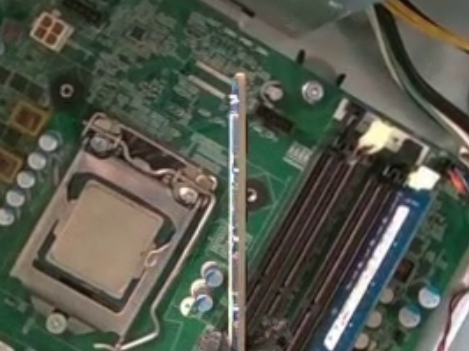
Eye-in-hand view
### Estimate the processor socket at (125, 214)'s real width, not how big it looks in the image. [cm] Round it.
My estimate is 5 cm.

